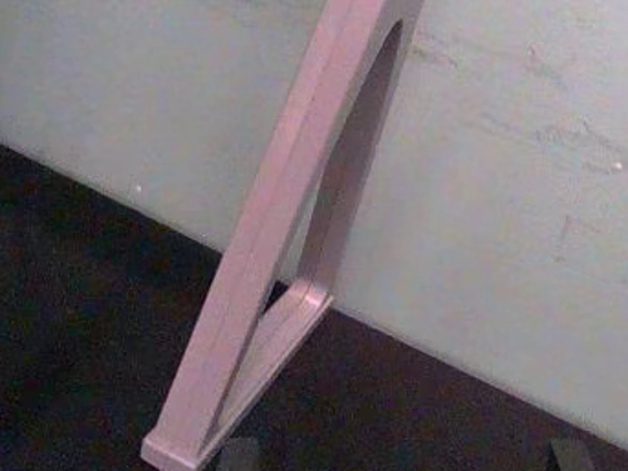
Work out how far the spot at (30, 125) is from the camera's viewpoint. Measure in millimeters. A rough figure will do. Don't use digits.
four hundred ninety millimetres

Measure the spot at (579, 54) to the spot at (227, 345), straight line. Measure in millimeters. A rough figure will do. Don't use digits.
two hundred twenty-seven millimetres

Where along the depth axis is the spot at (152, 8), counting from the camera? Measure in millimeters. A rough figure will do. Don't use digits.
four hundred thirty-two millimetres

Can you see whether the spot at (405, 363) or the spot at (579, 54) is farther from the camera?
the spot at (405, 363)

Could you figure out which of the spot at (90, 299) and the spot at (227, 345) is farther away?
the spot at (90, 299)

